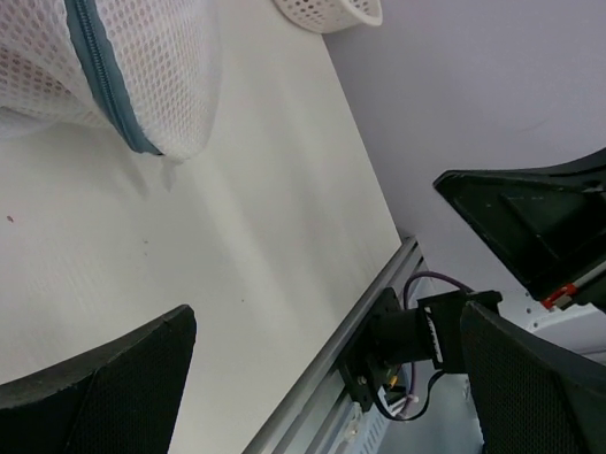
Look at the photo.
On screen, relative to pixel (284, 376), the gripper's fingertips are higher.
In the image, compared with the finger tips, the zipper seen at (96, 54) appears higher.
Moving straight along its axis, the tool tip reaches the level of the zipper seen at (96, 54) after 3.3 in.
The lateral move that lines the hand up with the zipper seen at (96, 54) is 3.3 in left.
